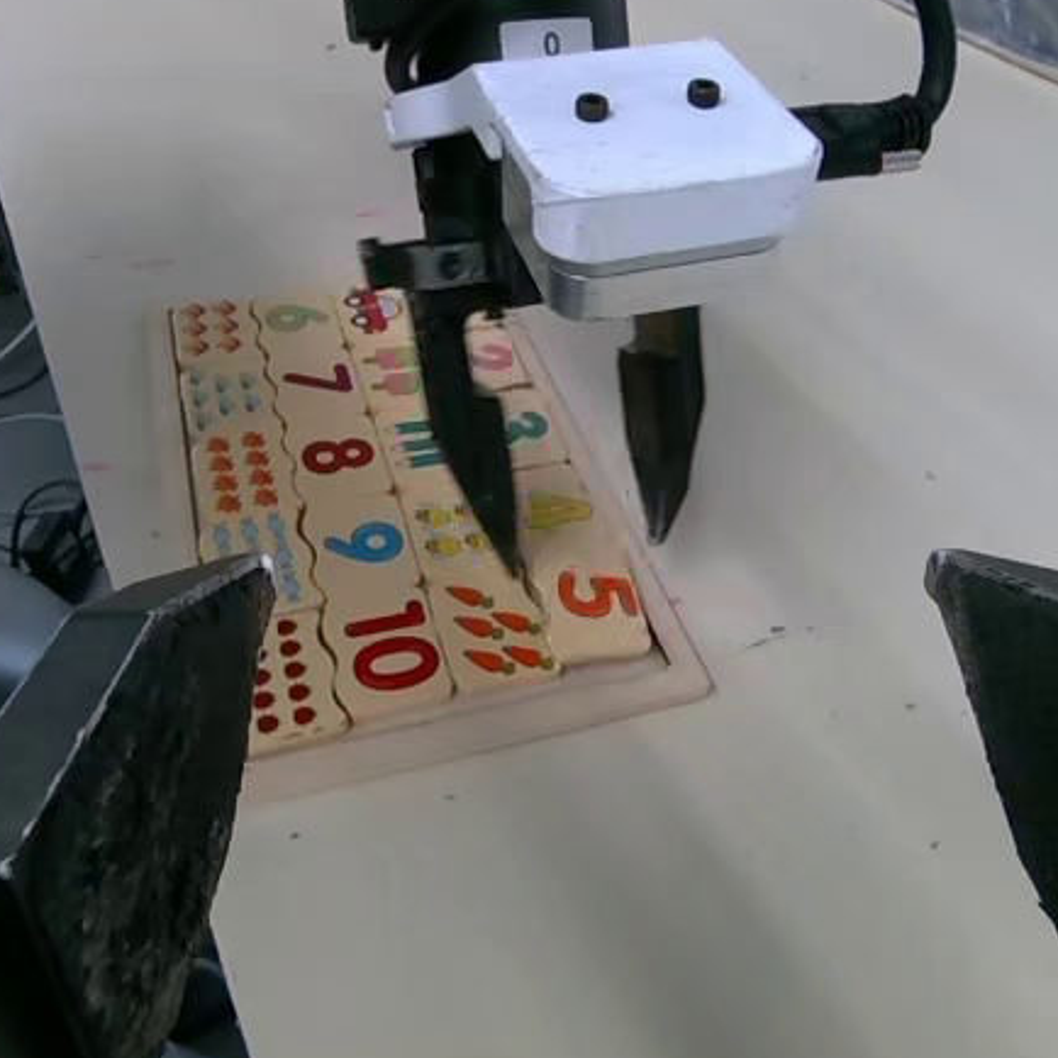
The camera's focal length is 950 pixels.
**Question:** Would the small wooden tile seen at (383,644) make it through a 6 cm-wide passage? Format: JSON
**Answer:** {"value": true}

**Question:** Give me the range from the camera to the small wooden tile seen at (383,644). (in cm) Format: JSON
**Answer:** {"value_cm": 24.0}

